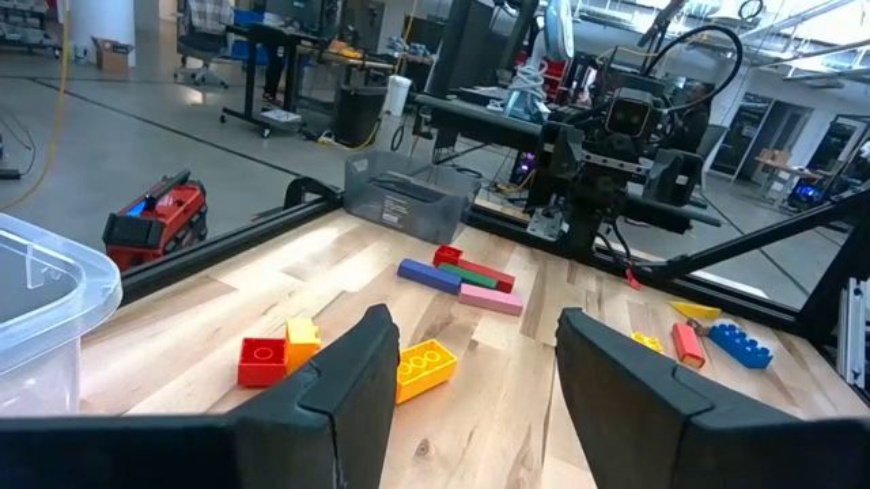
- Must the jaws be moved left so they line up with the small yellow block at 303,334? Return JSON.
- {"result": true}
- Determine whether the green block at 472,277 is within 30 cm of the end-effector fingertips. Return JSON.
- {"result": false}
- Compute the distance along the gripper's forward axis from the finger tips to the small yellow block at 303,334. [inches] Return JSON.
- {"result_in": 7.9}
